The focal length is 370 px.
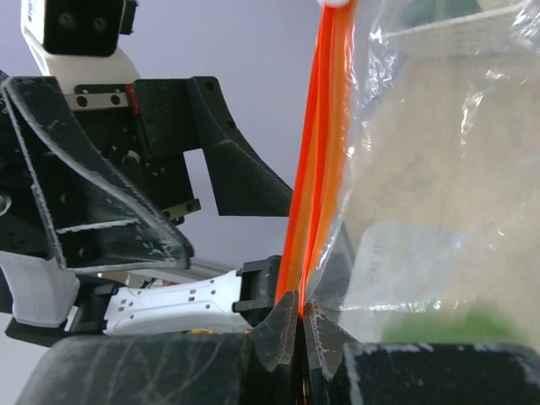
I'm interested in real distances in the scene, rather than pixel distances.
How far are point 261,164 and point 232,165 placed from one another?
0.023m

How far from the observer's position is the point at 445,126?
1.387 ft

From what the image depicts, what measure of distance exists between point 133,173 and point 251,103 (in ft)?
1.391

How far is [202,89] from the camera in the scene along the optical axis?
0.849ft

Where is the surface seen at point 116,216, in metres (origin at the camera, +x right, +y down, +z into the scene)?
(-0.075, 0.007, 0.187)

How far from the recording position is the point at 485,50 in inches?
14.47

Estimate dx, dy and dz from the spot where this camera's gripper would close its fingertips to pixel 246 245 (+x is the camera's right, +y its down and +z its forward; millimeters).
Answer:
(-61, 57, 664)

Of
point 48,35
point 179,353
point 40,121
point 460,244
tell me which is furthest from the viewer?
point 460,244

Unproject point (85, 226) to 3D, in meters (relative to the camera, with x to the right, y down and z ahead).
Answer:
(-0.093, 0.012, 0.195)

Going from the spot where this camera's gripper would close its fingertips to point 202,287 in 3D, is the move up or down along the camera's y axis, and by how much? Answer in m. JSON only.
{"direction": "down", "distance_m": 0.070}

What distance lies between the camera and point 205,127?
0.260 metres

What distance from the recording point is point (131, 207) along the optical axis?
176 mm

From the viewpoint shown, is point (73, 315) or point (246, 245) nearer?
point (73, 315)

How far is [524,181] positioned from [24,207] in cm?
41.3

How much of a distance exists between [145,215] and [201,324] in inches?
12.68

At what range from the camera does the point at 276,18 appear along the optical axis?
0.556m

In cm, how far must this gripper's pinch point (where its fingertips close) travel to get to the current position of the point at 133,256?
9.1

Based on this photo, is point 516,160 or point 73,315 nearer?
point 516,160

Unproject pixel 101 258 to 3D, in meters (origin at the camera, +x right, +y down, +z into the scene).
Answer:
(-0.088, 0.030, 0.201)

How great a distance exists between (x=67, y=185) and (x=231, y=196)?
0.102 metres

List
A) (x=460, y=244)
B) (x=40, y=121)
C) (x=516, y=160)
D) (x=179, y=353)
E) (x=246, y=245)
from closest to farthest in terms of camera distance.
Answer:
(x=179, y=353)
(x=40, y=121)
(x=516, y=160)
(x=460, y=244)
(x=246, y=245)

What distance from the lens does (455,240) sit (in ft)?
1.178

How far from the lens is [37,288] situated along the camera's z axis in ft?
1.361

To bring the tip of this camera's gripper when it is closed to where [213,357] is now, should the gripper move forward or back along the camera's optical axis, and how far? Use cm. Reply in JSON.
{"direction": "back", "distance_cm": 11.2}

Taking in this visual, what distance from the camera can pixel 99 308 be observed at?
1.642ft

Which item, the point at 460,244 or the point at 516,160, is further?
the point at 460,244

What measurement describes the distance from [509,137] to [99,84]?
1.144ft
